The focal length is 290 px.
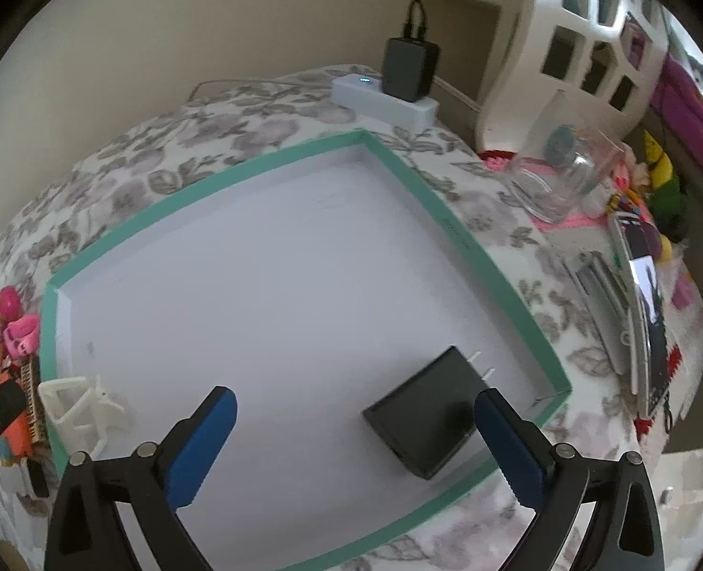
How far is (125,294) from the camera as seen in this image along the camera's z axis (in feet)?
0.53

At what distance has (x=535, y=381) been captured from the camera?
139mm

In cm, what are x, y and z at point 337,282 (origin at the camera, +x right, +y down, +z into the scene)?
(-0.8, -0.2, 17.1)

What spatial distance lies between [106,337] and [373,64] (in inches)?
21.44

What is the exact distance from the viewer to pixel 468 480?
0.10m

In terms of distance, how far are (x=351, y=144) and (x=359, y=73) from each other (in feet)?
0.82

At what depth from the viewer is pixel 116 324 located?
0.15 metres

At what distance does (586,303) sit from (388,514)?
21.2 centimetres

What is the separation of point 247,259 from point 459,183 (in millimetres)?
182

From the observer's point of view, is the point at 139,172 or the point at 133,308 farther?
the point at 139,172

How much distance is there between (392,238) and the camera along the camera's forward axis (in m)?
0.19

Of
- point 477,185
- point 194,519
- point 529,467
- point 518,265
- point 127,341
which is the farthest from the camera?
point 477,185

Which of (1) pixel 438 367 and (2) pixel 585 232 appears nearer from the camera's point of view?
(1) pixel 438 367

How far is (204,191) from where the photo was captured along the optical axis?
0.591 ft

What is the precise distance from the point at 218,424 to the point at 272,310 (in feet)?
0.27

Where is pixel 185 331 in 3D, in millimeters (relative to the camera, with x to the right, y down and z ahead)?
(-100, 26, 151)

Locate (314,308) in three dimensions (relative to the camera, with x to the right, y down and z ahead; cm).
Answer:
(-2.1, 1.3, 16.2)

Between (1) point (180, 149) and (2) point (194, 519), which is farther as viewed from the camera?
(1) point (180, 149)

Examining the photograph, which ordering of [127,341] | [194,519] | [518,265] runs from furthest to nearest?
1. [518,265]
2. [127,341]
3. [194,519]

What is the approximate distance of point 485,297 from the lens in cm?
16.4

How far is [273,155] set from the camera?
0.19m

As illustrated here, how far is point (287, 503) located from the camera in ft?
0.36

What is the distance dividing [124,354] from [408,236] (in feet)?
0.68
